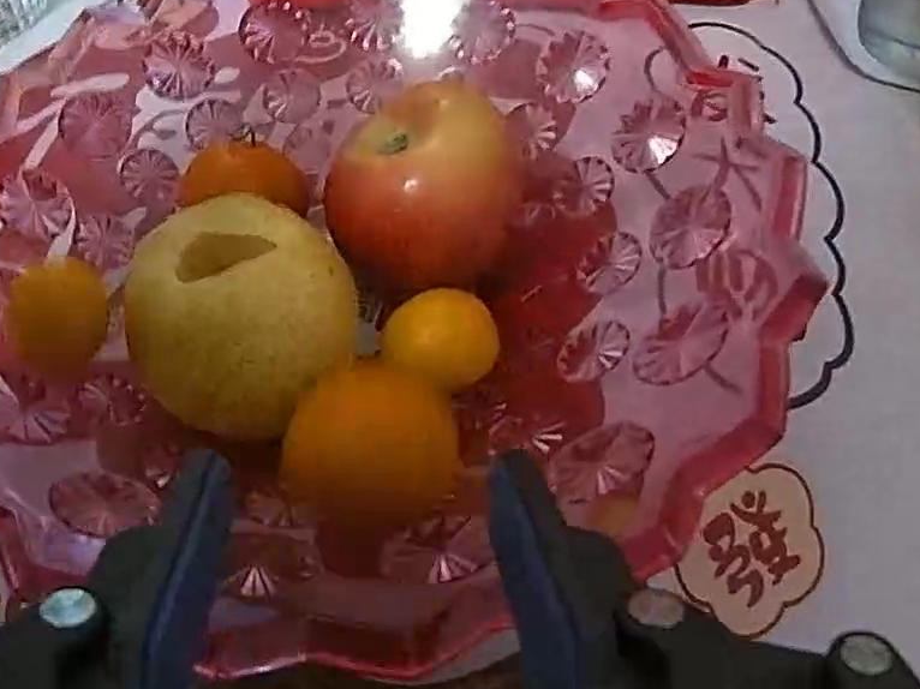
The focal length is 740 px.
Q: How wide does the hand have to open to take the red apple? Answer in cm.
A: Close to 5.8 centimeters.
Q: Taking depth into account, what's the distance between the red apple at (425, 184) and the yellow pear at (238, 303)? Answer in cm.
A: They're about 6.7 centimeters apart.
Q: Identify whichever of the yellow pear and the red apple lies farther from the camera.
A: Looks like the red apple.
